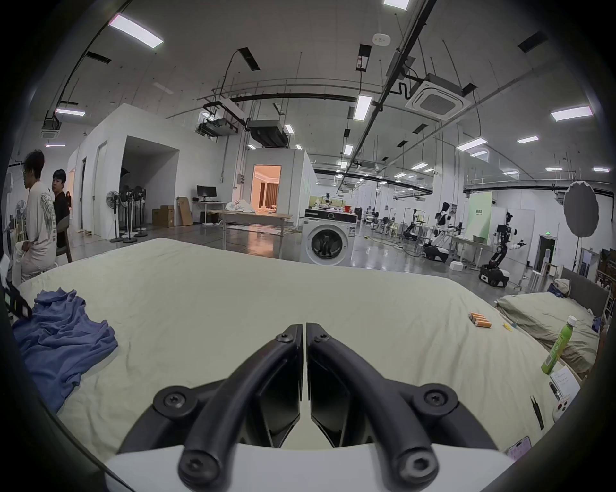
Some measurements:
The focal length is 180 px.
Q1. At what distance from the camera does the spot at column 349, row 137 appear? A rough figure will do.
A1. I'd estimate 811 centimetres.

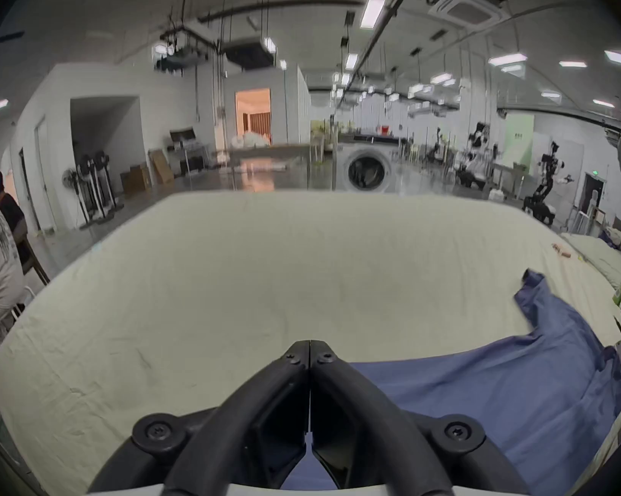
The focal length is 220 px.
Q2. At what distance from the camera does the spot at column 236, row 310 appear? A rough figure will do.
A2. I'd estimate 31 centimetres.

